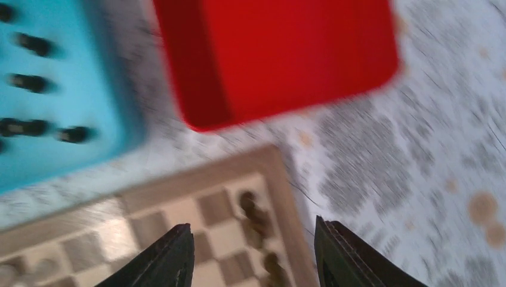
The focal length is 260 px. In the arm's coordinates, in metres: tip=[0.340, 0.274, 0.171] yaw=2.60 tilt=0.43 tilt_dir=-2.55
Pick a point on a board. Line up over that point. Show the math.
Board: at (149, 197)
Going straight down, the gripper lands at: (232, 175)
Error right in the image ≈ -0.072 m
Error up in the image ≈ -0.016 m
Image right, in the arm's axes = (cos(yaw), sin(yaw)) = (cos(2.60), sin(2.60)) = (-0.857, 0.516)
Image up, in the arm's axes = (-sin(yaw), cos(yaw)) = (-0.516, -0.857)
Move = error right × image right + error up × image up = -0.072 × (-0.857, 0.516) + (-0.016) × (-0.516, -0.857) = (0.070, -0.023) m
Goal = tip + move = (0.340, 0.274) + (0.070, -0.023) = (0.410, 0.251) m
Distance to move = √(0.070² + (-0.023)²) = 0.074 m
Already lined up (within 0.02 m)? 0.074 ≥ 0.02, so no
